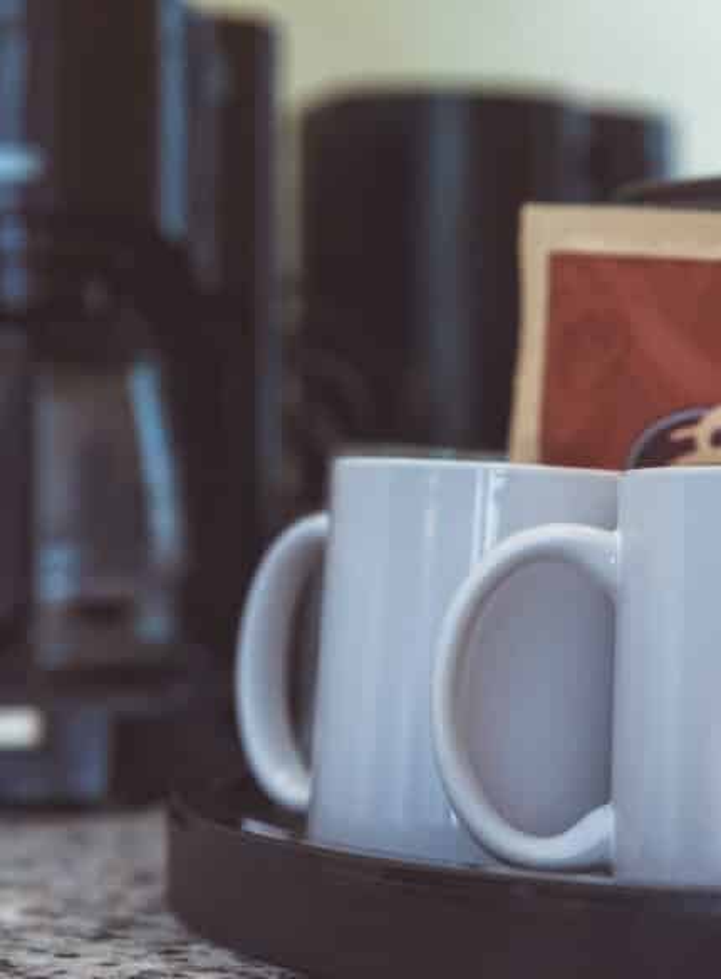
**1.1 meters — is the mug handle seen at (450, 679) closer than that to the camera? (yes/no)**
Yes

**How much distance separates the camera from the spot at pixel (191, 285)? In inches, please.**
40.4 inches

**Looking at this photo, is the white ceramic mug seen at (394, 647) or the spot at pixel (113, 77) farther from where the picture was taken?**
The spot at pixel (113, 77)

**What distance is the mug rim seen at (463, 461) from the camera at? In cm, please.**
68.6 centimeters

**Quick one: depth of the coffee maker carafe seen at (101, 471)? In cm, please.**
101.2 centimeters

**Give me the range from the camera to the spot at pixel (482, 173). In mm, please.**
1217 millimeters

